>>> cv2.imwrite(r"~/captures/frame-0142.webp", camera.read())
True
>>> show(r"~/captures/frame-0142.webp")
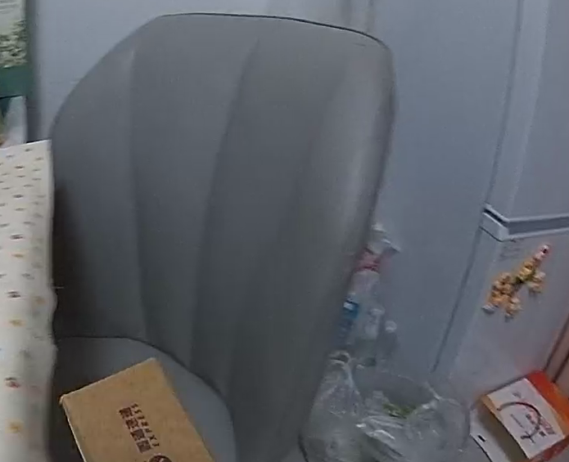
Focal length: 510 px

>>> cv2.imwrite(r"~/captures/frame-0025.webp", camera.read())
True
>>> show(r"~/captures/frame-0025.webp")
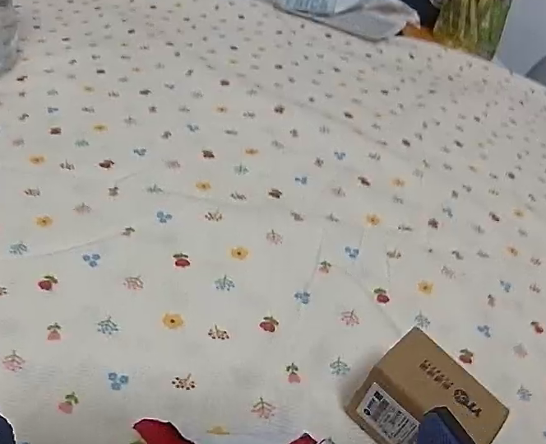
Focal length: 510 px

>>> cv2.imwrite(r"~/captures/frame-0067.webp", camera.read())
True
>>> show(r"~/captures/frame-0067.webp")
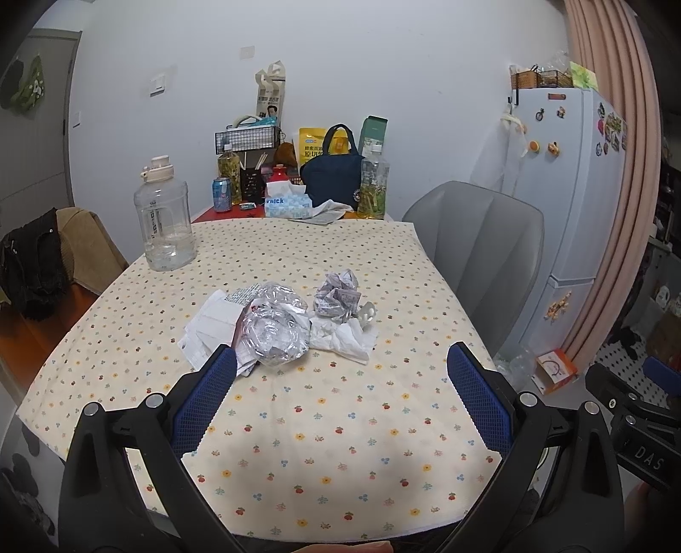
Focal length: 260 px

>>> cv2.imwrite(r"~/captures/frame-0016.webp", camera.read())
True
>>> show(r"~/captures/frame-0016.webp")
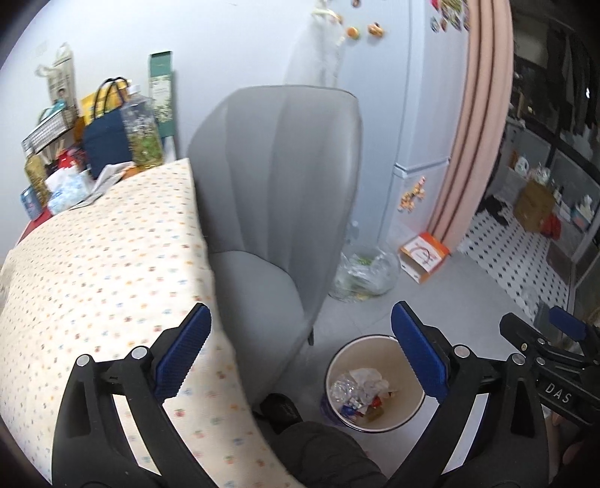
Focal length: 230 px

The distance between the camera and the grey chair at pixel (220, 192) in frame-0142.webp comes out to fifty-nine centimetres.
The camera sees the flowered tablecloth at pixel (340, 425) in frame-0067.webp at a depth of twenty-two centimetres.
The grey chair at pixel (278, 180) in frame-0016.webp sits fifty-two centimetres from the camera.
